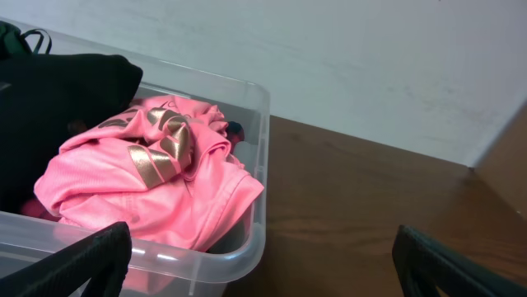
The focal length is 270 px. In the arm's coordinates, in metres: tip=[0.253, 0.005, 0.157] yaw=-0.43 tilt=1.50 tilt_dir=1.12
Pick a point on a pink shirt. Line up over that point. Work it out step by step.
Pink shirt: at (148, 190)
Going straight down, the gripper lands: below the picture
Error right in the picture ≈ -0.061 m
Error up in the picture ≈ 0.059 m
Picture right, in the arm's axes = (cos(yaw), sin(yaw)) = (cos(-0.43), sin(-0.43)) = (0.909, -0.417)
Picture up, in the arm's axes = (-sin(yaw), cos(yaw)) = (0.417, 0.909)
Move = error right * picture right + error up * picture up = -0.061 * (0.909, -0.417) + 0.059 * (0.417, 0.909) = (-0.031, 0.079) m
Goal = tip + move = (0.253, 0.005) + (-0.031, 0.079) = (0.222, 0.084) m
Distance to move = sqrt((-0.031)^2 + 0.079^2) = 0.085 m
Lined up already (within 0.02 m)? 0.085 >= 0.02, so no
